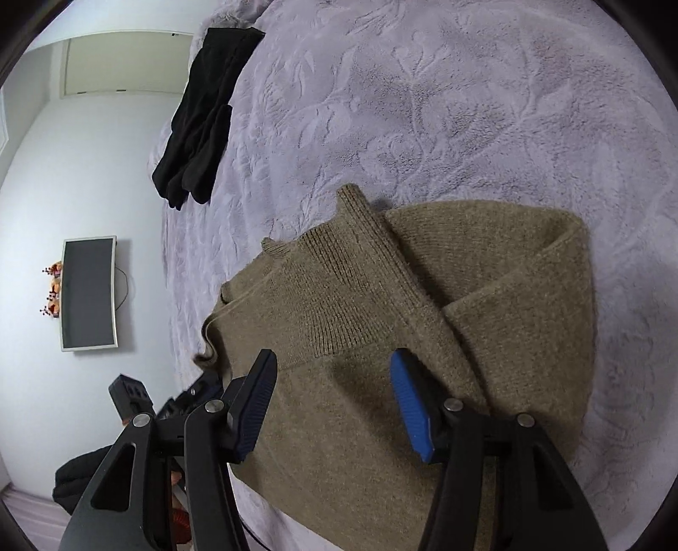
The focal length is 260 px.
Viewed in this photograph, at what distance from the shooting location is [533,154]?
0.237 ft

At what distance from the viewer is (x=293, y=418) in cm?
18.7

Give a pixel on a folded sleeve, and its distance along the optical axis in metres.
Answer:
(521, 297), 0.074 metres

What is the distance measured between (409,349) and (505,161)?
9.4 centimetres

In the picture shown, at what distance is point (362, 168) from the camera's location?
0.14 meters

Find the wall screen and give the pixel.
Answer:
[89,292]

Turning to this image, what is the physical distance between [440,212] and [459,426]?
0.08 metres

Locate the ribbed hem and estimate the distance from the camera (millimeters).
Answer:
[351,297], 136 millimeters

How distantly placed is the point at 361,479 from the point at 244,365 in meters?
0.17

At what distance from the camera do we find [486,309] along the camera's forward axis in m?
0.08

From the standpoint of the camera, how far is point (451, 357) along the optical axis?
0.09 metres

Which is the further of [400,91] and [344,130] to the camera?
[344,130]

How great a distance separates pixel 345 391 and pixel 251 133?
11.34 inches

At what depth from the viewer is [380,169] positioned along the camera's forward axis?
134 mm

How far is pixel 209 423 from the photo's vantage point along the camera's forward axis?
0.07 metres

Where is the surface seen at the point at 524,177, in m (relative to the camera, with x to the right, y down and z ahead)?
(0.078, -0.047, 0.078)

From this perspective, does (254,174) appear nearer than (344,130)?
No

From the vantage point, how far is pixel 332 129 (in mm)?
160

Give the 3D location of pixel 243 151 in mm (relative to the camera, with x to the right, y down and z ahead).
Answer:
(-107, -168, 268)

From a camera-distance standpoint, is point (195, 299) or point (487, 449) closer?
point (487, 449)

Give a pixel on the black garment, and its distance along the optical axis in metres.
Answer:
[199,123], 0.382 metres
